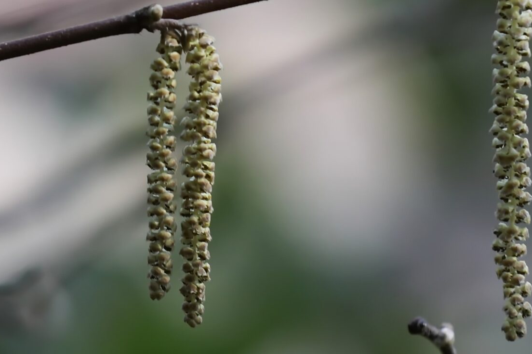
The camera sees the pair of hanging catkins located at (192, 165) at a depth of 21.9 cm.
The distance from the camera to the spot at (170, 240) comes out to 22.4 cm.
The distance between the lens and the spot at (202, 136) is 21.8 cm.
